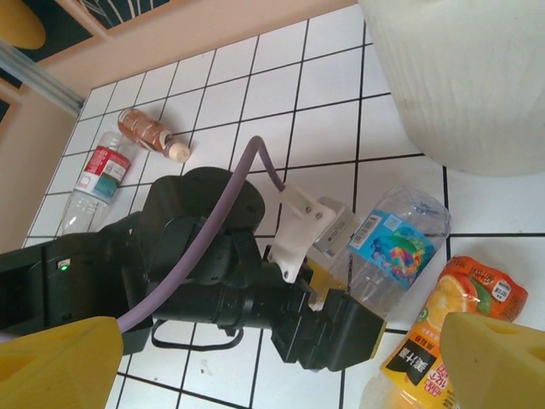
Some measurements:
The camera is separated from the blue label near (396, 247) by 29cm.
From the look of it, the orange juice bottle near (426, 349) is 27cm from the camera.
Of the cream bin near (460, 77) and the amber bottle near (149, 129), nearest the camera position is the cream bin.
Along the optical axis, pixel (144, 163) lies beyond pixel (504, 262) by 32cm.
From the camera, pixel (123, 90) is more distant than pixel (520, 119) by 53cm.
